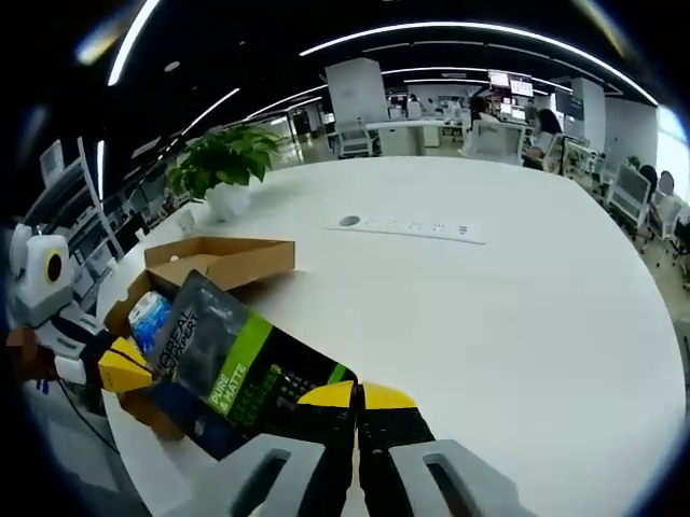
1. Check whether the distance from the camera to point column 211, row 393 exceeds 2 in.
Yep
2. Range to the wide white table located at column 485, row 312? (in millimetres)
221 mm
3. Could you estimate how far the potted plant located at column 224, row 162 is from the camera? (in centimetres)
51.0 cm
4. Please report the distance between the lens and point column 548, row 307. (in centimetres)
19.9 cm
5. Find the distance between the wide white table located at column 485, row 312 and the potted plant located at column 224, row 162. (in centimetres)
69.7 cm
